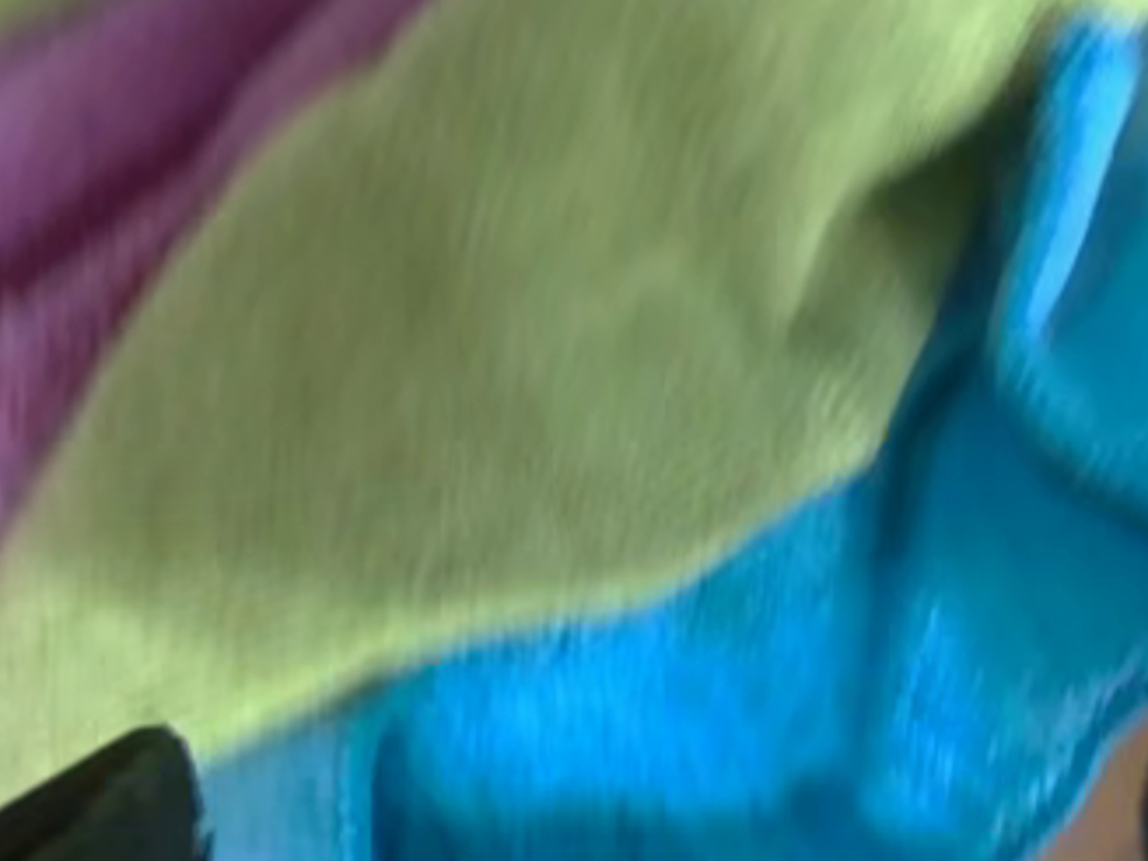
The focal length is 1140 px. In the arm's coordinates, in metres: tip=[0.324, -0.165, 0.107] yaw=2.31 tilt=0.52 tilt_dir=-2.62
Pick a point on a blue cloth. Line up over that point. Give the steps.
Blue cloth: pixel (677, 799)
Where the gripper would land: (603, 688)
Offset right in the image ~ 0.011 m
Offset up in the image ~ -0.016 m
Image right, in the arm's axes = (cos(yaw), sin(yaw)) = (cos(2.31), sin(2.31)) = (-0.674, 0.739)
Image up, in the arm's axes = (-sin(yaw), cos(yaw)) = (-0.739, -0.674)
Move = offset right * image right + offset up * image up = 0.011 * (-0.674, 0.739) + (-0.016) * (-0.739, -0.674) = (0.004, 0.019) m
New position = tip + move = (0.324, -0.165) + (0.004, 0.019) = (0.328, -0.146) m
Distance to move = sqrt(0.004**2 + 0.019**2) = 0.019 m
Already lined up (within 0.02 m)? 0.019 < 0.02, so yes
